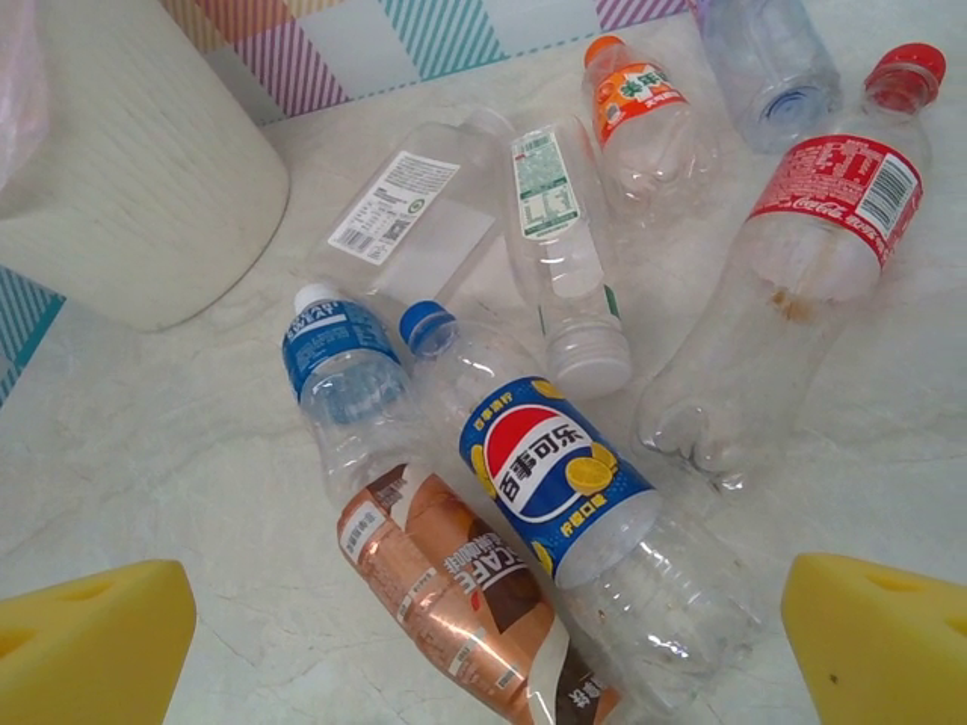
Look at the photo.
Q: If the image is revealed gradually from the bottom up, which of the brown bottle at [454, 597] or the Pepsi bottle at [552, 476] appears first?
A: The brown bottle
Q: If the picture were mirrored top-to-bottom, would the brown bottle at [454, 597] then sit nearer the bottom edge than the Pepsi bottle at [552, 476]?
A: No
